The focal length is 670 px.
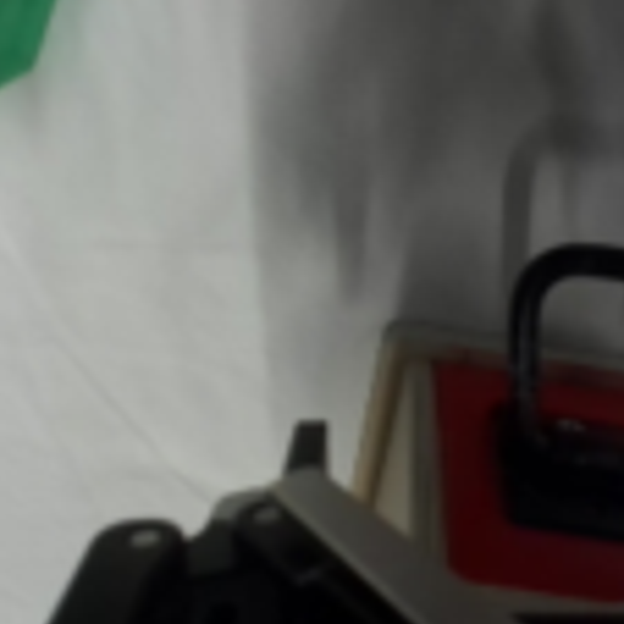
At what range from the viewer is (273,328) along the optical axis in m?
0.226

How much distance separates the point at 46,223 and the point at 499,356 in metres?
0.148

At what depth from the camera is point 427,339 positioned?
213mm

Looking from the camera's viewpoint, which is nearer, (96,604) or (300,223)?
(96,604)

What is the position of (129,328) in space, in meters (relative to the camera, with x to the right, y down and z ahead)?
(-0.061, 0.006, 0.233)

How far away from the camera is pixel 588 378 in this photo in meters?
0.211

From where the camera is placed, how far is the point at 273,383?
23.7 cm

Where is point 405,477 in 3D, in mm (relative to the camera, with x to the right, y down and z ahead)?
(26, 46, 182)

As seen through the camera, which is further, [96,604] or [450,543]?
[450,543]

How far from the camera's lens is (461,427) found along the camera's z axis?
18.5 cm

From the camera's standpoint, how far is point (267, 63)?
0.184 m

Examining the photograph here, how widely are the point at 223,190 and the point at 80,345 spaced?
0.263 ft

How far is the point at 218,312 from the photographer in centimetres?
22.5

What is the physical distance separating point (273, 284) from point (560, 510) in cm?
11.0

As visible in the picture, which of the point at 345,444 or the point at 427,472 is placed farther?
the point at 345,444

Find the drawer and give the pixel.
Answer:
(394, 444)

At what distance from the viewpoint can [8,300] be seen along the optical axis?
0.233 meters

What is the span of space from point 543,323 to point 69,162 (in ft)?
0.503
